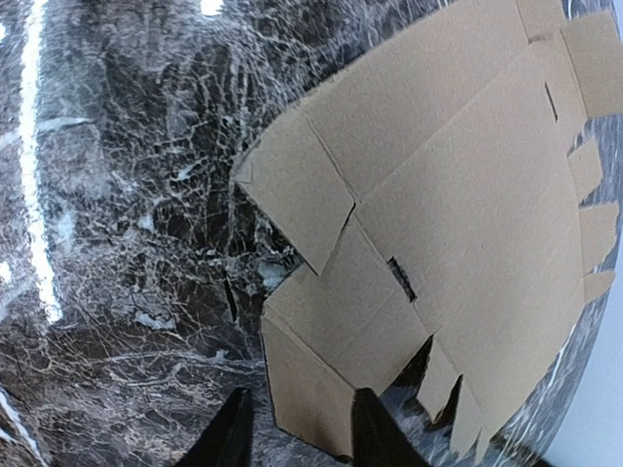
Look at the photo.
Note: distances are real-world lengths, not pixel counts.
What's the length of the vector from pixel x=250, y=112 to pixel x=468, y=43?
I'd say 5.0 inches.
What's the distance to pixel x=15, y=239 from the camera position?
That's 3.5 inches.
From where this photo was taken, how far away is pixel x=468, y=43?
Around 5.6 inches.
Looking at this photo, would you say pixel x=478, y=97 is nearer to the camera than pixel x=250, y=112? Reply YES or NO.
NO.
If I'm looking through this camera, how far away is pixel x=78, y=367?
4.1 inches.
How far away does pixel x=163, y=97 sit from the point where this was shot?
Approximately 4.0 inches.
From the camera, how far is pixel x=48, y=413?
I'd estimate 4.0 inches.
